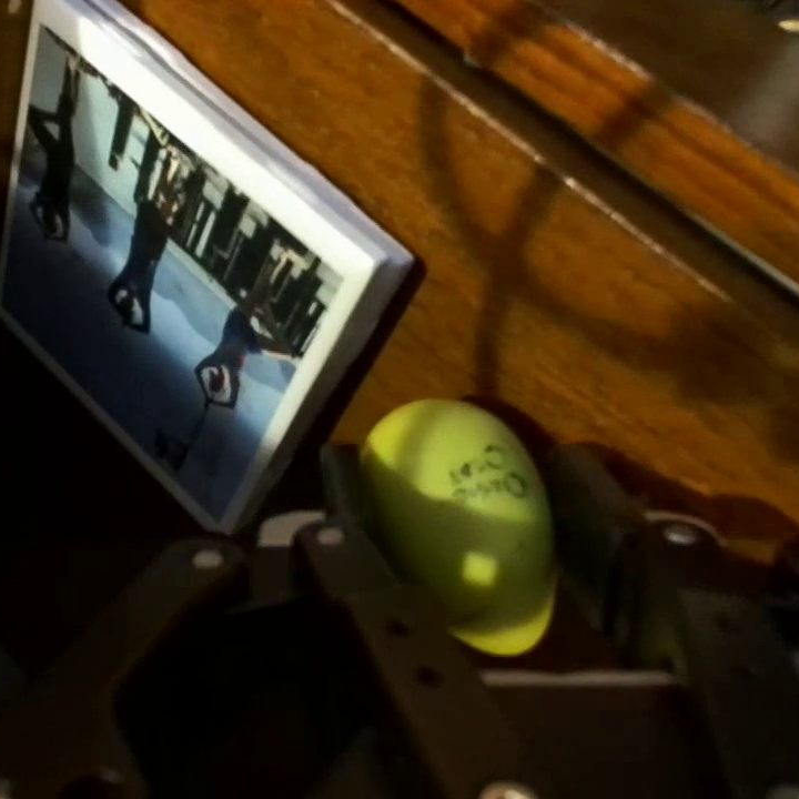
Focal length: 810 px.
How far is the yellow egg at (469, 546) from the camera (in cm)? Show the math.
Actual span ≈ 5.1 cm
Edges: (433, 399), (496, 653)
Apparent span = √((496 − 433)² + (653 − 399)²) = 262 px
Distance = focal length × actual span ÷ apparent span = 810 × 5.1 ÷ 262 = 15.8 cm
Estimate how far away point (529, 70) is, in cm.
15.9
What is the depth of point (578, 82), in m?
0.15
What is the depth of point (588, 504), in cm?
14.3
